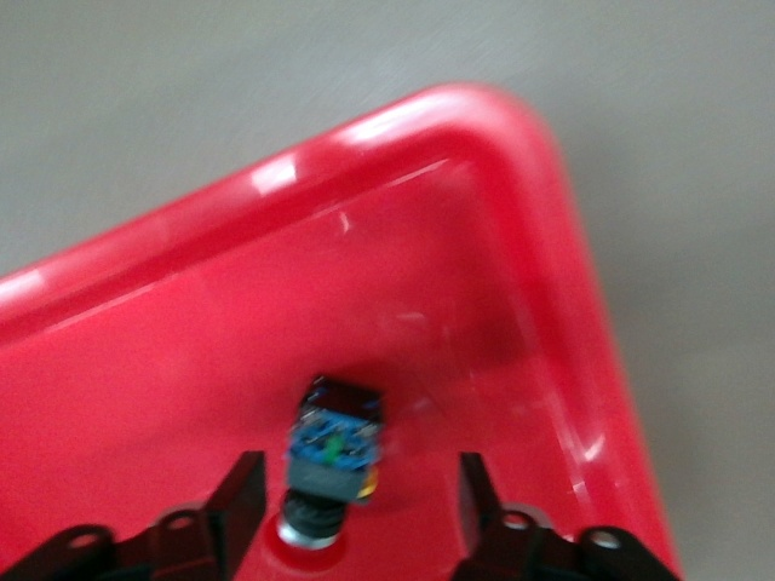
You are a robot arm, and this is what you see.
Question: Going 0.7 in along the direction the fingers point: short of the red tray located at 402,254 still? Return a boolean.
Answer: True

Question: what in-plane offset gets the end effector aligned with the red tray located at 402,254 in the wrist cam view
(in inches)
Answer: 0.6 to the right and 3.0 up

